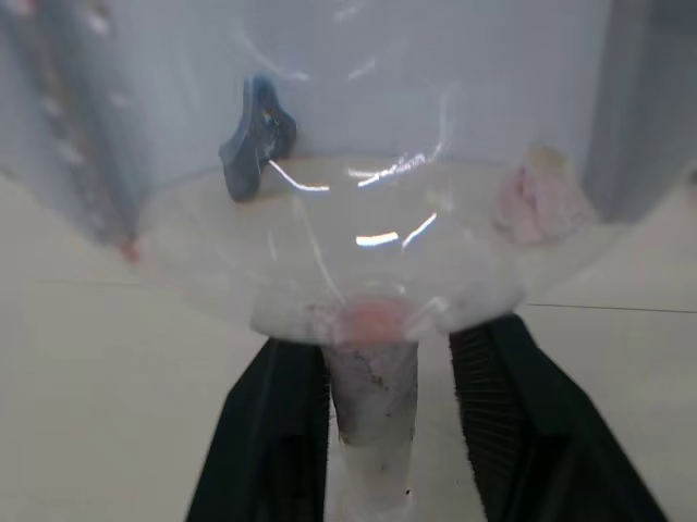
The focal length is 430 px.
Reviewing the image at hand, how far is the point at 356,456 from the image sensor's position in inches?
3.58

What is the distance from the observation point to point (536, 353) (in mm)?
68

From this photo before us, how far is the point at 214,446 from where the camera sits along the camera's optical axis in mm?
60

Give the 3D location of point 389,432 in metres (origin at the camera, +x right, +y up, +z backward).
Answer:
(0.009, -0.034, -0.083)

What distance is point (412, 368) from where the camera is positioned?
0.077m

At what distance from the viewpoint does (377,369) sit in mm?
73

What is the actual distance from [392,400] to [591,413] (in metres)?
0.032

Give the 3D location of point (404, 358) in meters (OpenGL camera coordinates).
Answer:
(0.010, -0.017, -0.075)

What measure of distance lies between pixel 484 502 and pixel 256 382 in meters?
0.044

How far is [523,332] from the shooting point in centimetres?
7.1

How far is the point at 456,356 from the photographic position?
7.9 centimetres

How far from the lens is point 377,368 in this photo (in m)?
0.073

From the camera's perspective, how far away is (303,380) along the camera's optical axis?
0.064 metres

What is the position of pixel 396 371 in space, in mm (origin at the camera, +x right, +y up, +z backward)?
(9, -20, -74)
